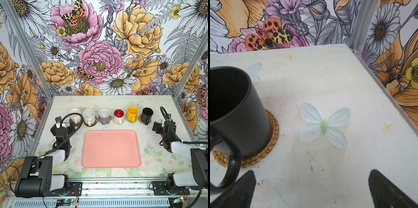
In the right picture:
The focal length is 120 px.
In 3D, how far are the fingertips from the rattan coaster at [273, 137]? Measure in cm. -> 12.4
